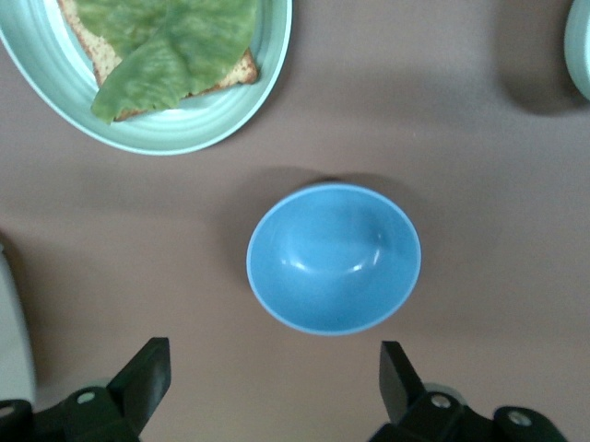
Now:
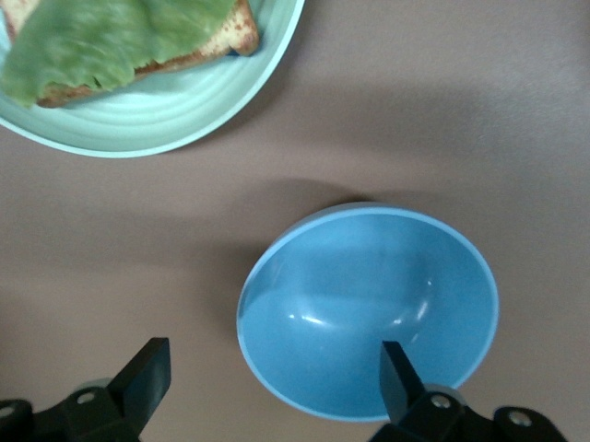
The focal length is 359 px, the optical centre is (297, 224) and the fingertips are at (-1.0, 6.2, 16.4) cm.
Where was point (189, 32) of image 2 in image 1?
[212, 73]
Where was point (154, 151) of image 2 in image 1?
[187, 150]
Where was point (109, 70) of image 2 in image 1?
[162, 100]
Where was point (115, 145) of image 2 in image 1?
[160, 145]
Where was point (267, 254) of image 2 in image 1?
[265, 217]
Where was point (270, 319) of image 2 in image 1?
[269, 265]
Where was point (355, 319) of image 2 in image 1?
[328, 265]
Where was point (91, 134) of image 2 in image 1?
[144, 139]
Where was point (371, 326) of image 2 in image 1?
[340, 270]
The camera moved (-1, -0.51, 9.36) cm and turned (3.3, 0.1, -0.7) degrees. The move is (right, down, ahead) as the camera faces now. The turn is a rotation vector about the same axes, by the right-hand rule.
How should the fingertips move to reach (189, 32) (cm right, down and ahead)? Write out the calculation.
Same point in image 1: (212, 73)
Lens distortion: small
Without the rotation = (212, 73) rotated by (-3.3, -0.1, 0.7) degrees = (215, 96)
Parallax in y = 96 - 32 = 64 px
Pixels from centre = 96 - 224 = -128 px
Depth = (focal length * move down - pixels from centre * move ahead) / parallax = (359 * (-0.51) - (-128) * 9.36) / 64 = (-183.09 - (-1198.08)) / 64 = 1014.99 / 64 = 15.9 cm
Right of the camera ≈ -4.9 cm
Down from the camera ≈ -8.6 cm
From the fingertips = (right, down, depth) - fingertips = (-4.9, -8.6, 15.9) - (-1.0, 6.2, 16.4) = (-3.9, -14.8, -0.5) cm
Between the fingers? no
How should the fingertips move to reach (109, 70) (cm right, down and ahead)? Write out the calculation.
Same point in image 1: (162, 100)
Lens distortion: small
Without the rotation = (162, 100) rotated by (-3.3, -0.1, 0.7) degrees = (165, 121)
Parallax in x = 165 - 109 = 56 px
Pixels from centre = 165 - 297 = -132 px
Depth = (focal length * move right - pixels from centre * move ahead) / parallax = (359 * (-1) - (-132) * 9.36) / 56 = (-359 - (-1235.52)) / 56 = 876.52 / 56 = 15.7 cm
Right of the camera ≈ -8.4 cm
Down from the camera ≈ -6.9 cm
From the fingertips = (right, down, depth) - fingertips = (-8.4, -6.9, 15.7) - (-1.0, 6.2, 16.4) = (-7.4, -13.1, -0.7) cm
Between the fingers? no
